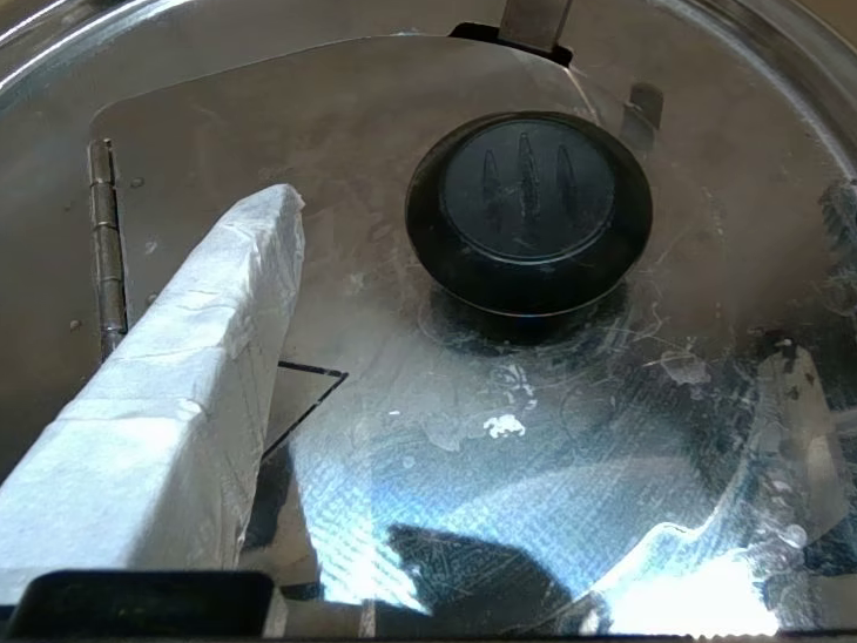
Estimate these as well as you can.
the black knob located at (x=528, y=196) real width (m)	0.044
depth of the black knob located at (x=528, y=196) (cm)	13.5
